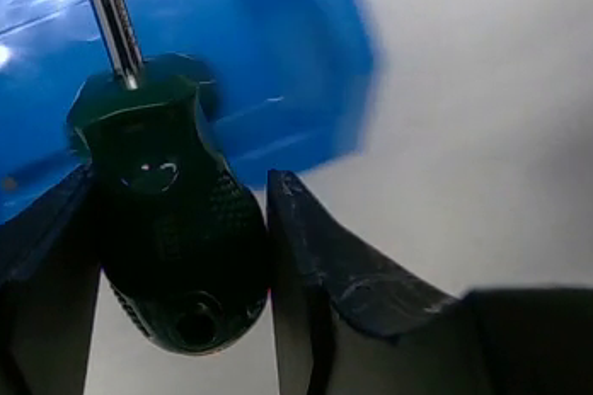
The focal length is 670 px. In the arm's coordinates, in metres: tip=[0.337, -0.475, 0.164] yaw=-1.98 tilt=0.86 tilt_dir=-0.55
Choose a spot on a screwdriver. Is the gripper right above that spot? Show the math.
Screwdriver: pixel (183, 242)
Where the gripper would land: (186, 183)
Gap right in the image ≈ -0.002 m
Gap up in the image ≈ -0.008 m
Image right, in the arm's axes = (cos(yaw), sin(yaw)) = (cos(-1.98), sin(-1.98)) = (-0.398, -0.917)
Image up, in the arm's axes = (-sin(yaw), cos(yaw)) = (0.917, -0.398)
Move = gap right × image right + gap up × image up = -0.002 × (-0.398, -0.917) + (-0.008) × (0.917, -0.398) = (-0.007, 0.005) m
Goal = tip + move = (0.337, -0.475) + (-0.007, 0.005) = (0.330, -0.470) m
Length of the move = √((-0.007)² + 0.005²) = 0.009 m
Lined up (within 0.02 m)? 0.009 < 0.02, so yes
